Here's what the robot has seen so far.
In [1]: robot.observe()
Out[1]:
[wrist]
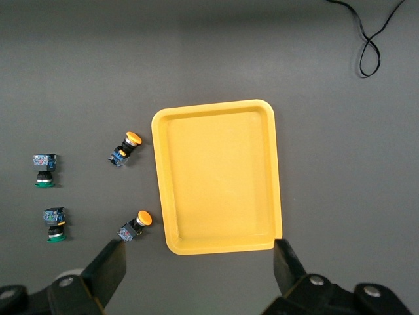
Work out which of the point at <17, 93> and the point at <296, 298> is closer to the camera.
the point at <296, 298>
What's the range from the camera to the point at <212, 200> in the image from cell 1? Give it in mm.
approx. 592 millimetres
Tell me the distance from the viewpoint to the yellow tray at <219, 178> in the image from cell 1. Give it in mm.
approx. 585 millimetres
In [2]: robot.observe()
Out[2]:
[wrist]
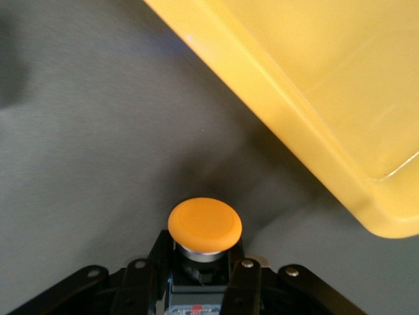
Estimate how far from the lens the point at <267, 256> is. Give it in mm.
approx. 178 millimetres
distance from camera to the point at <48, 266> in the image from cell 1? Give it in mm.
approx. 634 millimetres
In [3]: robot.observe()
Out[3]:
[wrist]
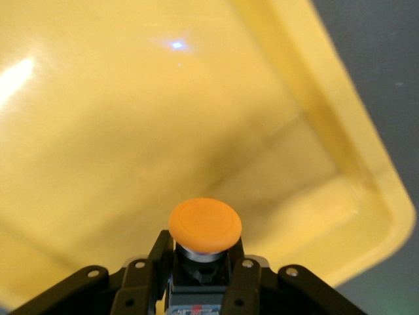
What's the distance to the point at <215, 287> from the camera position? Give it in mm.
approx. 128 millimetres
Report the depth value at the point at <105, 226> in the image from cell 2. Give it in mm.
approx. 153 millimetres
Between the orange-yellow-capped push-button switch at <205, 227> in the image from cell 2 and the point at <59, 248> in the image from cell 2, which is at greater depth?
the point at <59, 248> in the image from cell 2
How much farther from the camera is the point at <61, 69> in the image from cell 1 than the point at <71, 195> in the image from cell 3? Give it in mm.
399 millimetres
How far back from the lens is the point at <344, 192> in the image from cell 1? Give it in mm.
approx. 570 millimetres
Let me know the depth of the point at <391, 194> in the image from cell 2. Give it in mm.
approx. 148 millimetres
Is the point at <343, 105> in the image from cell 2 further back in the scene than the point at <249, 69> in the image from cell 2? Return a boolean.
true
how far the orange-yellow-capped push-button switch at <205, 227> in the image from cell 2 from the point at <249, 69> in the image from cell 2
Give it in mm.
approx. 76 millimetres
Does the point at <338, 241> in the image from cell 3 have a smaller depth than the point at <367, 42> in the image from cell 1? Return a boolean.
true
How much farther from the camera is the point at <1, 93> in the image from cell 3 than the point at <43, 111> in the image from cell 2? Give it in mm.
24 millimetres
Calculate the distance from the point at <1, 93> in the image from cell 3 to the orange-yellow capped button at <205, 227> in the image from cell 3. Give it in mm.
approx. 142 millimetres
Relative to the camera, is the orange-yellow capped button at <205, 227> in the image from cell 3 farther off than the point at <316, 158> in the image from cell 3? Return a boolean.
false
